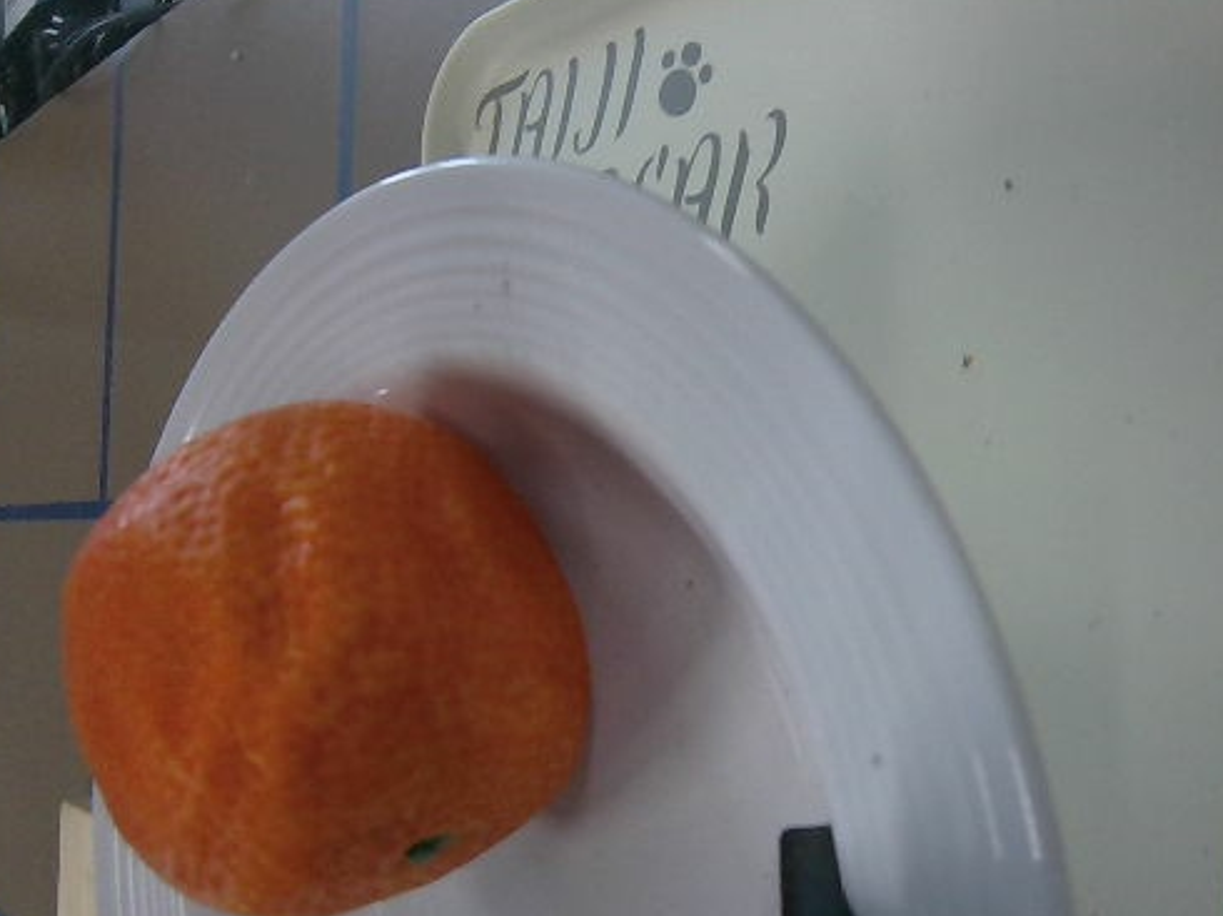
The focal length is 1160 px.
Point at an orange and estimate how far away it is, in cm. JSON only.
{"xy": [328, 677], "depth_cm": 15.9}
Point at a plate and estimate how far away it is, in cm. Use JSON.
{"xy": [799, 665], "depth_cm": 13.1}
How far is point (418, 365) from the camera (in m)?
0.174
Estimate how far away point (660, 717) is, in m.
0.179
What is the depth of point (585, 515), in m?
0.182
